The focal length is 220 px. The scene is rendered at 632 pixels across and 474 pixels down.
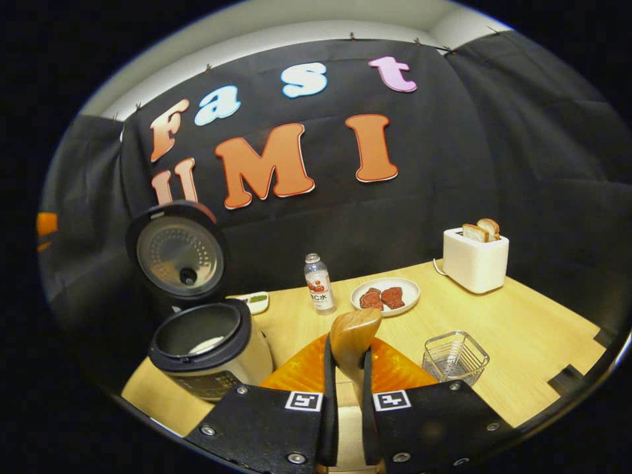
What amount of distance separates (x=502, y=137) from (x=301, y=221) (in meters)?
0.95

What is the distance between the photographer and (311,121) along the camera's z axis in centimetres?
69.1

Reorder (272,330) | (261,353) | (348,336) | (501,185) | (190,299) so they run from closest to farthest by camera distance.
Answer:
(348,336), (261,353), (190,299), (272,330), (501,185)

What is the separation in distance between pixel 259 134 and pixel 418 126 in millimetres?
628

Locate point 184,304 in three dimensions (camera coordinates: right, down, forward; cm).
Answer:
(-31.8, 17.4, 40.5)

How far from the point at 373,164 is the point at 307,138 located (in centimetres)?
27.4

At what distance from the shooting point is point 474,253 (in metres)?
0.43

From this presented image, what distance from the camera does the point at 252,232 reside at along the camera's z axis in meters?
0.81

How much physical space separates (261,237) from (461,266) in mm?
711

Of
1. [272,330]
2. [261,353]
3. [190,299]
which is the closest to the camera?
[261,353]

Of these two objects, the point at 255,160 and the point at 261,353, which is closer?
the point at 261,353

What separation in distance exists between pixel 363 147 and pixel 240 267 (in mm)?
733

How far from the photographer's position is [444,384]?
5.2 cm

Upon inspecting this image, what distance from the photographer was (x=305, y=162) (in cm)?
73.4

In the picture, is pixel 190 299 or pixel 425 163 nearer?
pixel 190 299

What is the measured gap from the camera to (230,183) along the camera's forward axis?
763 millimetres

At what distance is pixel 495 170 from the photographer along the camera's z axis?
2.046ft

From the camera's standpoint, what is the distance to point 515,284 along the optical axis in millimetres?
391

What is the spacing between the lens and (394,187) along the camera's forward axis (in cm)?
73.4

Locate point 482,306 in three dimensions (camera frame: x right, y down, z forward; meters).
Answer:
(0.415, 0.201, 0.380)

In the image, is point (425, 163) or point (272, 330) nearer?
point (272, 330)

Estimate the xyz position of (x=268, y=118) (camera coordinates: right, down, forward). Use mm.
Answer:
(-203, -523, 694)

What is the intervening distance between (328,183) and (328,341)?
2.293 ft
